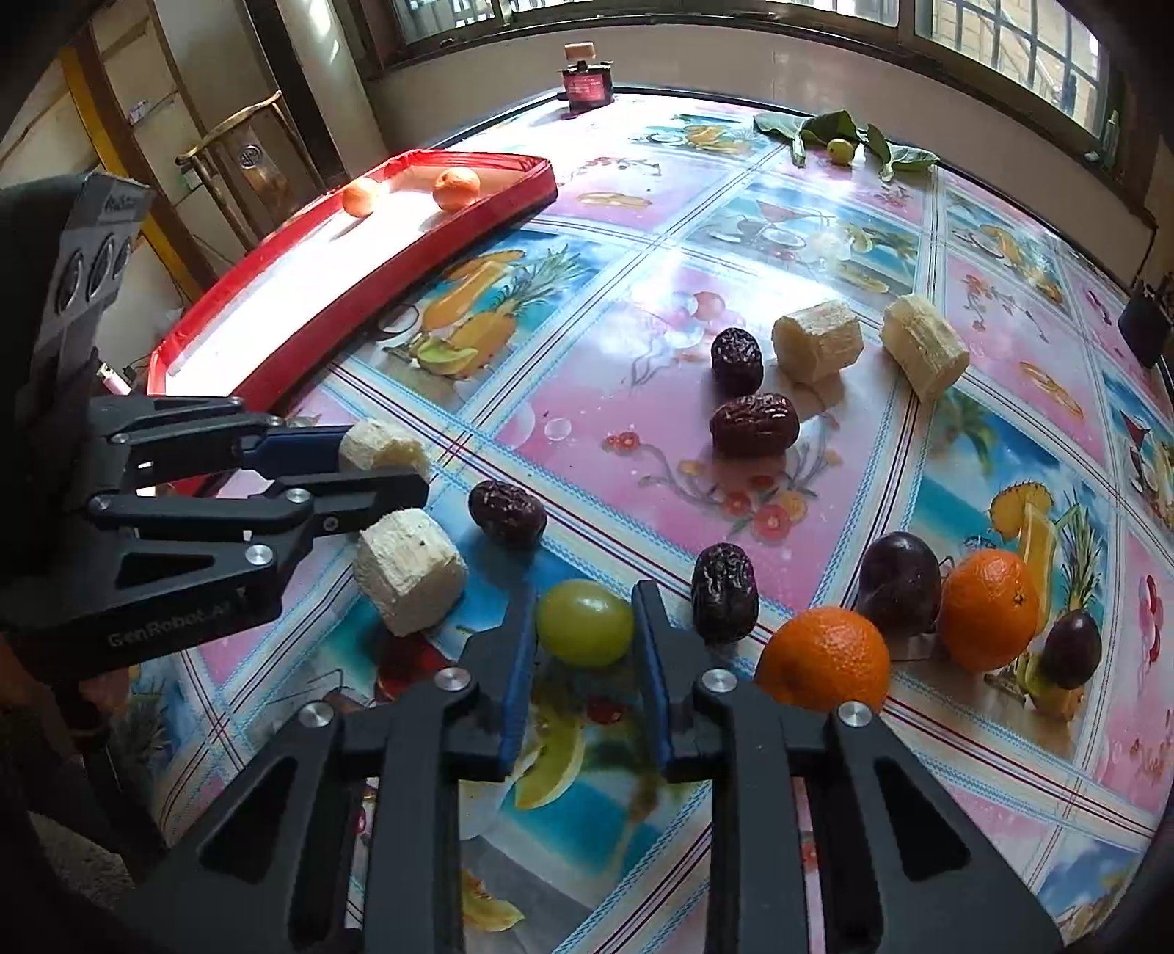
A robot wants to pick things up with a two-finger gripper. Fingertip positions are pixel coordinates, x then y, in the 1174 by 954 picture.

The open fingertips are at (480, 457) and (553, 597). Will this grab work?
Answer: Yes

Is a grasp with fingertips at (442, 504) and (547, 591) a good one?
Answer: No

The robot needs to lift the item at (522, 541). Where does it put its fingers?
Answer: [[462, 482], [569, 564]]

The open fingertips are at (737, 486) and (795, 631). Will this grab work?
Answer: No

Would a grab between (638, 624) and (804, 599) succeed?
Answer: Yes

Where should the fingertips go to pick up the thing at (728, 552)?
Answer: [[652, 600], [789, 596]]

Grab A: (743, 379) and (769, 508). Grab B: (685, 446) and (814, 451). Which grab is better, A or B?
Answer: B

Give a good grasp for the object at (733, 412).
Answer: [[671, 446], [823, 434]]

